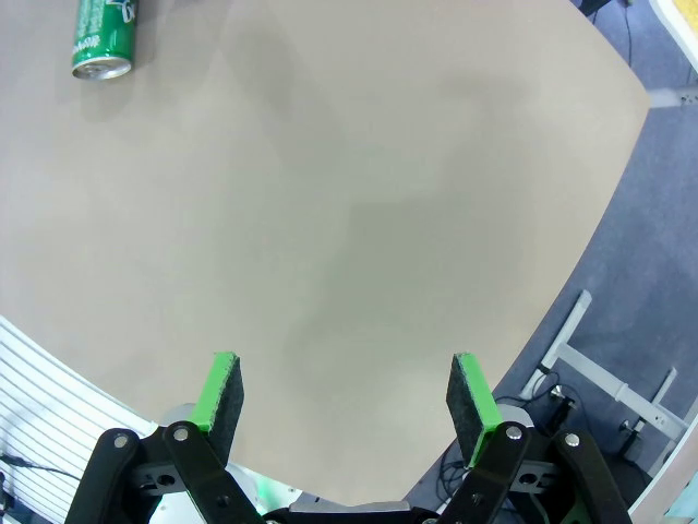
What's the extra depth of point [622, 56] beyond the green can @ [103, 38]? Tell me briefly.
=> Depth-wise, point [622, 56] exceeds the green can @ [103, 38] by 39.0 in.
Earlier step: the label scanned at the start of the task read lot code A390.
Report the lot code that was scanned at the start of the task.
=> A390
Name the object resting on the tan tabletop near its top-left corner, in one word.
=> can
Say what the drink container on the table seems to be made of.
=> metal, likely aluminium
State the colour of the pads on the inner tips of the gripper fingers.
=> bright green and black
